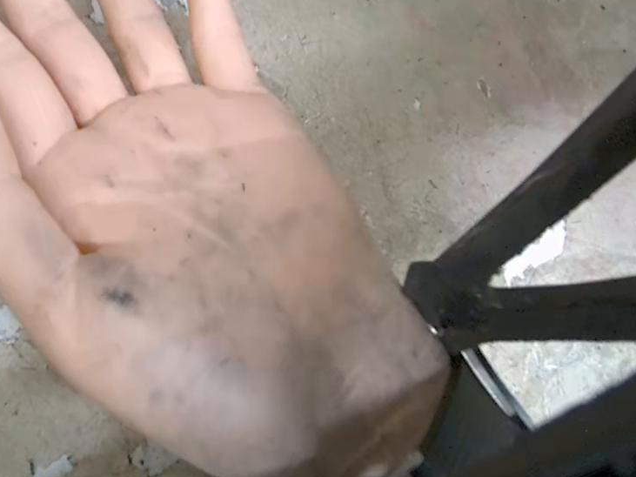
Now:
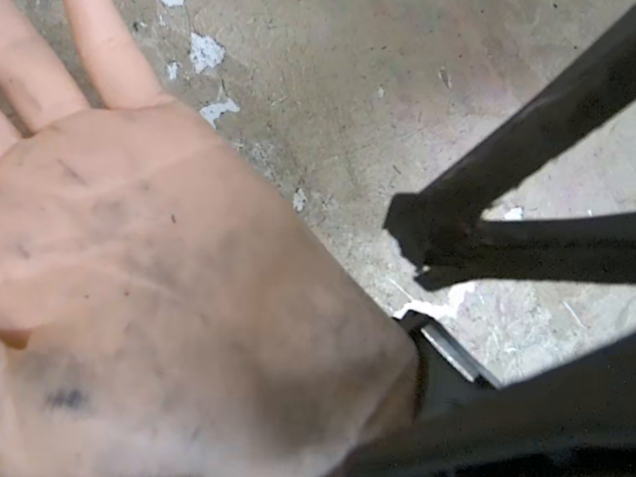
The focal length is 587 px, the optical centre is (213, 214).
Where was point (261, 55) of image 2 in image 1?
[295, 72]
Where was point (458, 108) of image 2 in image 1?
[497, 118]
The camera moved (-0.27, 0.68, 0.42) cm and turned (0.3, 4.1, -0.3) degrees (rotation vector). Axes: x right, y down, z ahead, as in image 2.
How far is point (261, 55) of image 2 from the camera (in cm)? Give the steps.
In image 1: (295, 72)
Lens distortion: small, but non-square pixels can throw off triangulation
Depth by eye: about 21.8 cm
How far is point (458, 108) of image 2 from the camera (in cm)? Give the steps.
In image 1: (497, 118)
Lens distortion: small, but non-square pixels can throw off triangulation
Depth by eye: about 24.9 cm
